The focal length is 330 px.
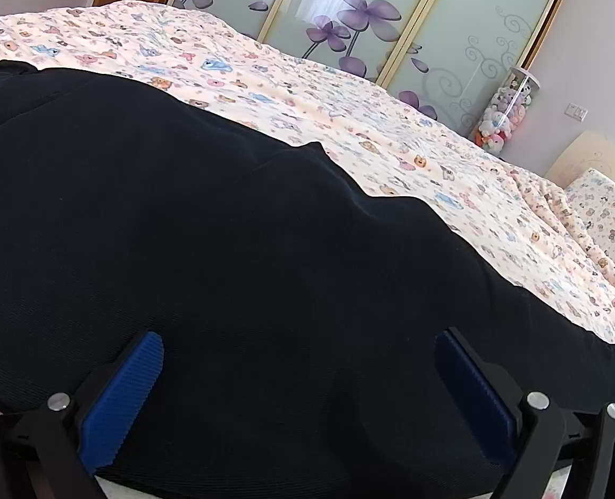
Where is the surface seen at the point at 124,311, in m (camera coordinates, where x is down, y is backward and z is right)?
(0.024, -0.109, -0.069)

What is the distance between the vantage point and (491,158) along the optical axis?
106.9 centimetres

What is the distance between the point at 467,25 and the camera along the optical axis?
5.369ft

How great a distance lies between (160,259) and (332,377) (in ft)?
0.29

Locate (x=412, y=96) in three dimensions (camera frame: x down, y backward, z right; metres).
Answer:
(-1.033, -1.975, 0.720)

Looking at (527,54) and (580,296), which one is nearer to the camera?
(580,296)

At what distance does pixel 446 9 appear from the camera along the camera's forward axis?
158.5cm

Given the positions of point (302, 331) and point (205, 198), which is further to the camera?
point (205, 198)

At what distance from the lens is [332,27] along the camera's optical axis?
1722 mm

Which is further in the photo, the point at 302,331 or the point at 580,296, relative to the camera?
the point at 580,296

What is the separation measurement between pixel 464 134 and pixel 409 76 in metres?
0.60

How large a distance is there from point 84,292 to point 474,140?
2.30 metres

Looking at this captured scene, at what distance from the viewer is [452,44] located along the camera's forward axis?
1.73 meters

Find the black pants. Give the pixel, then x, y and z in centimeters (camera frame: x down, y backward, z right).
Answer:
[206, 255], at (0.3, -14.2, -4.5)

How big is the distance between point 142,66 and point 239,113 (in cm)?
17.2

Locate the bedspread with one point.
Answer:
(355, 118)

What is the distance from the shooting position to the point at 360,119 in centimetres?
69.1

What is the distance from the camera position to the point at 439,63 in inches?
71.65

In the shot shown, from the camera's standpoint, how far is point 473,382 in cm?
8.3
